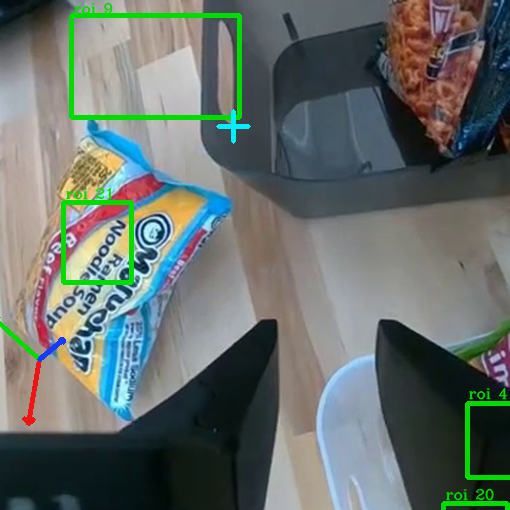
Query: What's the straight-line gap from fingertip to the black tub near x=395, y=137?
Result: 188mm
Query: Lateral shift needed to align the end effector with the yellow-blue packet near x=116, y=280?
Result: 100mm left
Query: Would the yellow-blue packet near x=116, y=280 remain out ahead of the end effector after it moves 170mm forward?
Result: no
